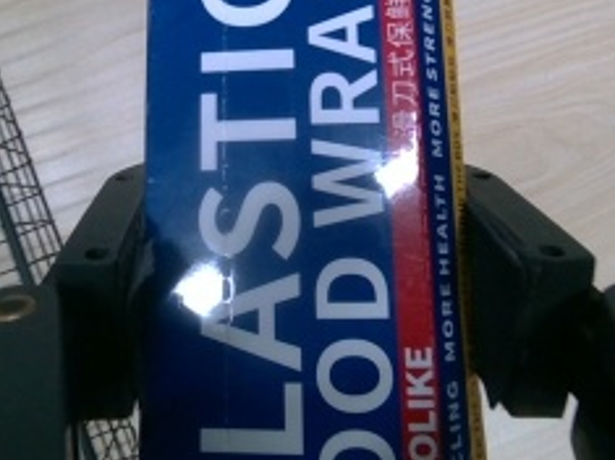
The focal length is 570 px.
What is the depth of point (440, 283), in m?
0.079
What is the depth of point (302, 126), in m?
0.082
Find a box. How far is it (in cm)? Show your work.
Location: (307, 382)
Endpoints: (147, 167), (459, 167)
Apparent span = 459 - 147 = 312 px
Physical span: about 4.6 cm
Distance from the camera = focal length * physical span / apparent span = 570 * 4.6 / 312 = 8.4 cm
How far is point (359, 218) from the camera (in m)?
0.080
